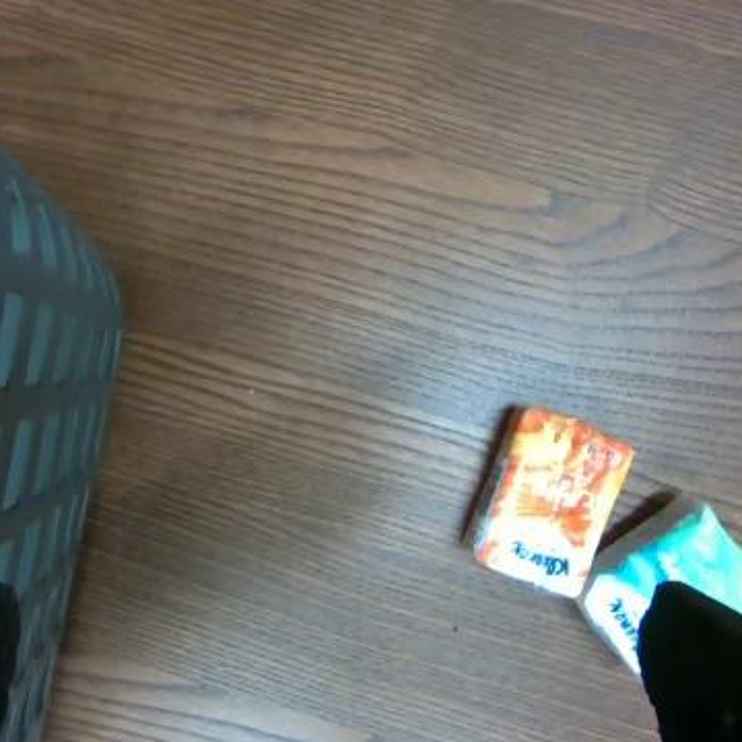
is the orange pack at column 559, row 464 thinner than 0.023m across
no
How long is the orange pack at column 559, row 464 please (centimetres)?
7.7cm
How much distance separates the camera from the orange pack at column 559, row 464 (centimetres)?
30.5cm
